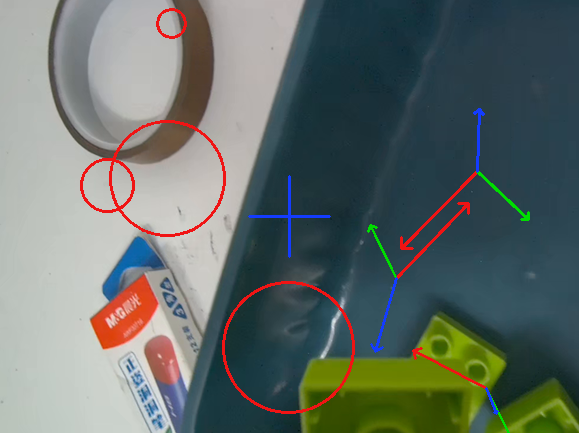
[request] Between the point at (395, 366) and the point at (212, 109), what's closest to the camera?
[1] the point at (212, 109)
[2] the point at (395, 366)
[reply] 2
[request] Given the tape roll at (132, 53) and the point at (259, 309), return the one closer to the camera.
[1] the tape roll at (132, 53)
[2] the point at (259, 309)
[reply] 2
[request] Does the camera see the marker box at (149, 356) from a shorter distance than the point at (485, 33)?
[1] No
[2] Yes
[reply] 1
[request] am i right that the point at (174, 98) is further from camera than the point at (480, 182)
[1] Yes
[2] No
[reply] 1
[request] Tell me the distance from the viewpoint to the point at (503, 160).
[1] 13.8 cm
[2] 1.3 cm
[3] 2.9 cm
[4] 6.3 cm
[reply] 1
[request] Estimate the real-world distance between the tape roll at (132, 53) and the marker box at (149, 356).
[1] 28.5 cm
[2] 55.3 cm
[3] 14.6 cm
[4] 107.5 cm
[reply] 3
